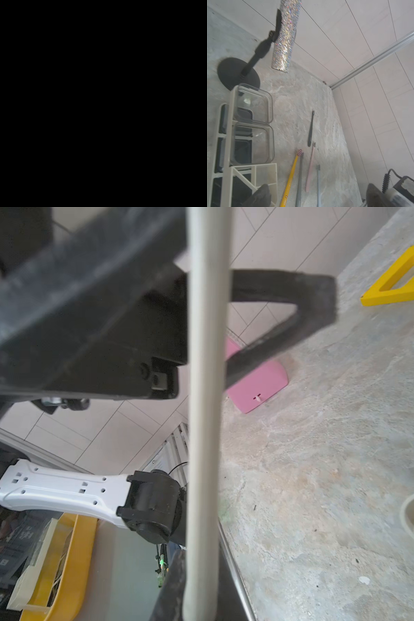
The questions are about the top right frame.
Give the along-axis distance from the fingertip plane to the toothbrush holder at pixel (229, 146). It's 0.11 metres.
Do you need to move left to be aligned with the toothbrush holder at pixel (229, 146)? Yes
